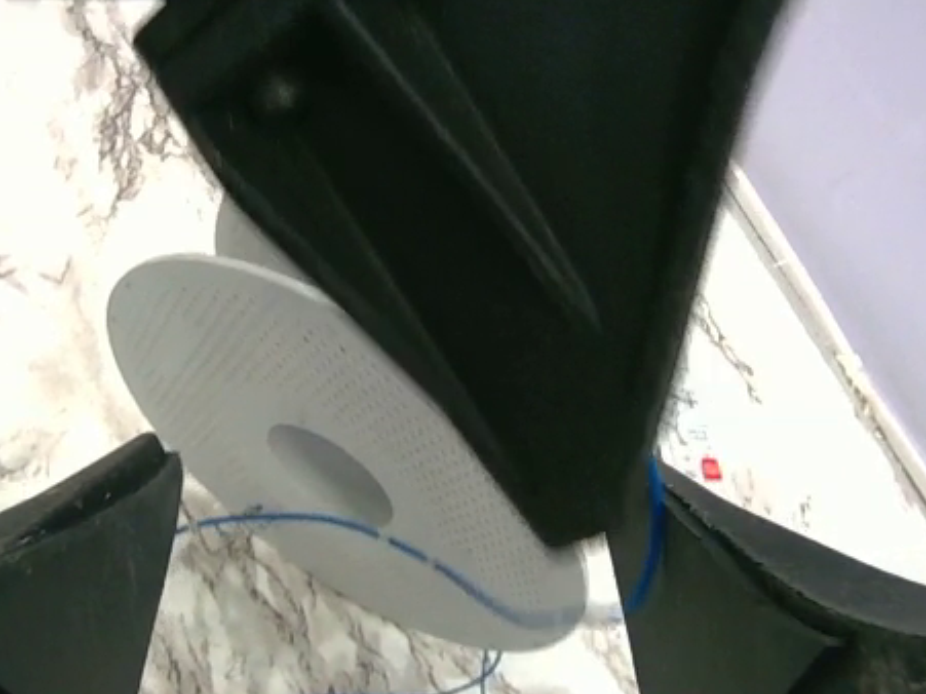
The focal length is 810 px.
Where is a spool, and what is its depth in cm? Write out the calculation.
Location: (284, 411)
Edges: (140, 265), (523, 648)
Span in the image = sqrt((523 - 140)^2 + (648 - 265)^2) = 542 px
True span ≈ 19.3 cm
Depth = focal length * true span / span in the image = 810 * 19.3 / 542 = 28.8 cm
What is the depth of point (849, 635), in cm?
6.3
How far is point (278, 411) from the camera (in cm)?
27.3
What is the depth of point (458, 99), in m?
0.088
